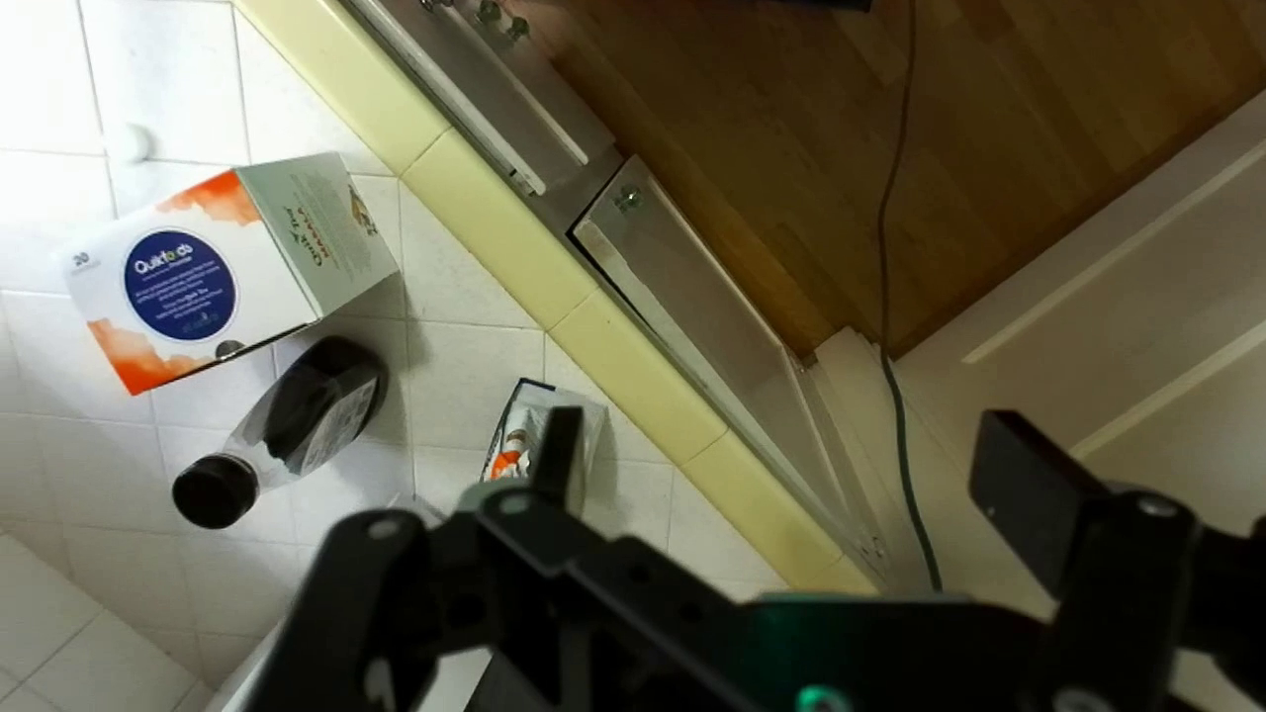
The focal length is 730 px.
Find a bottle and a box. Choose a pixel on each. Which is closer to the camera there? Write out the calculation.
Bottle: pixel (318, 406), depth ~ 48.7 cm
Box: pixel (226, 265), depth ~ 42.0 cm
Compare the depths: 42.0 < 48.7
Answer: box
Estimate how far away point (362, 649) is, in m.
0.084
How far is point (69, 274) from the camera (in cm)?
42.1
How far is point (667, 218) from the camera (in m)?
1.218
